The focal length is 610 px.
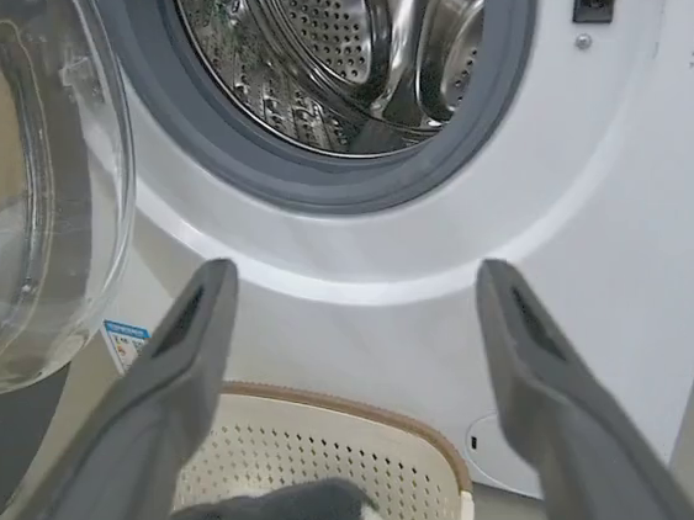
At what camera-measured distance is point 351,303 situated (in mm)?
525

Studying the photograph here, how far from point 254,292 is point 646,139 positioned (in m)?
0.353

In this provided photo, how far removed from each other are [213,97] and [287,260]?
6.62 inches

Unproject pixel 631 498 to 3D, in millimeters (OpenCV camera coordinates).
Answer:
(33, 28, 70)

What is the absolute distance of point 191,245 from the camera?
22.45 inches

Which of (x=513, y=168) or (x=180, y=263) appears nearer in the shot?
(x=513, y=168)

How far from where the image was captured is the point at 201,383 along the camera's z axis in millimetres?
89

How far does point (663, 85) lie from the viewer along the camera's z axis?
0.336 meters

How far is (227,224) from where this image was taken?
0.557 meters

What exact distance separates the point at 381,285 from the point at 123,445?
17.57 inches

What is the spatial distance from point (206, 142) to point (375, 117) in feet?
1.266

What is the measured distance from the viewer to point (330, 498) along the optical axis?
49.2 cm

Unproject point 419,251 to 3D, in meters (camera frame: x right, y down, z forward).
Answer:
(0.059, -0.007, 0.487)

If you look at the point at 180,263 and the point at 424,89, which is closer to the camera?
the point at 180,263

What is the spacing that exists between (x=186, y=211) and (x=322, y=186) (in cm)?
14.7

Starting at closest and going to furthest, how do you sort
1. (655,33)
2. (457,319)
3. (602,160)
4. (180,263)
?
(655,33) → (602,160) → (457,319) → (180,263)

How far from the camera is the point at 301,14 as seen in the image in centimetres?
80.4

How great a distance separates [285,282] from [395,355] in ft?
0.389

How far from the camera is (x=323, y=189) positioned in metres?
0.498

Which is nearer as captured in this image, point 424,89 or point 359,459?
point 359,459

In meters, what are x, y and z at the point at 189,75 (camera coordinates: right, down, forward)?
(-0.143, -0.168, 0.545)

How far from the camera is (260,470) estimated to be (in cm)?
61.2

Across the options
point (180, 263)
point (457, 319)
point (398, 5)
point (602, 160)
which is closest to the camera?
point (602, 160)
